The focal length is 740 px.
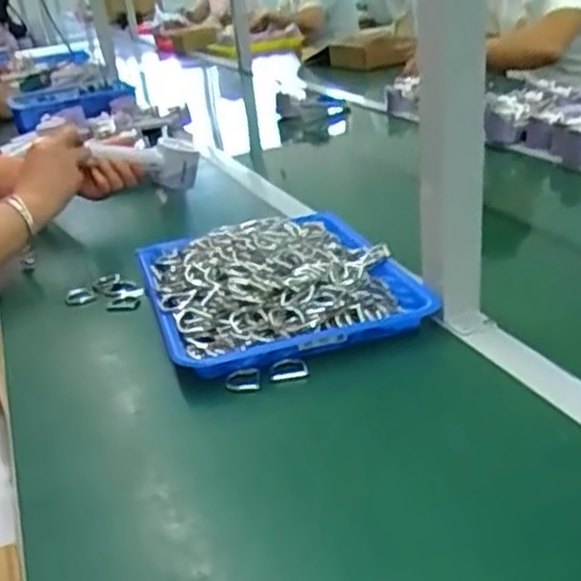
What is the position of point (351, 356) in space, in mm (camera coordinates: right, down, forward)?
(56, 62, 677)

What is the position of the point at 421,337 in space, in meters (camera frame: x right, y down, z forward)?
(0.122, 0.045, 0.690)

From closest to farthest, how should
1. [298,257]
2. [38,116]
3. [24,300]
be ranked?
[298,257] < [24,300] < [38,116]

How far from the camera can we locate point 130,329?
773 millimetres

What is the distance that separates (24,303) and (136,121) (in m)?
0.932

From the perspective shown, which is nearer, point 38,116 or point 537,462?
point 537,462

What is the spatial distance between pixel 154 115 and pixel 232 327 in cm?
112.2

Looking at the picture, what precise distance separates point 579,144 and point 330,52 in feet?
4.464

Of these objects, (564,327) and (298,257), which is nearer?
(298,257)

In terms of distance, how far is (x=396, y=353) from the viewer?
0.665m

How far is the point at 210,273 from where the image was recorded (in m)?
0.774

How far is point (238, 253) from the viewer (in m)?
0.780

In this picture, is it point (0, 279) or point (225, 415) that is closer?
point (225, 415)

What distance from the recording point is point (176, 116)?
1729 millimetres

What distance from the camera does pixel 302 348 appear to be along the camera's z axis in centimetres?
66.3

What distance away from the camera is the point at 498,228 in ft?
3.465

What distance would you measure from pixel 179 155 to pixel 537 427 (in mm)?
781

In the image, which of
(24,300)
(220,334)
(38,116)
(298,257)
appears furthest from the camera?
(38,116)

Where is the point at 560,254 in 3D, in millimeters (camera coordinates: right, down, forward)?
(350, -45, 967)

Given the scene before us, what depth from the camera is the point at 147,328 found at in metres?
0.758

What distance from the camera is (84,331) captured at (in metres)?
0.805

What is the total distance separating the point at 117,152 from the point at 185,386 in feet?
2.004
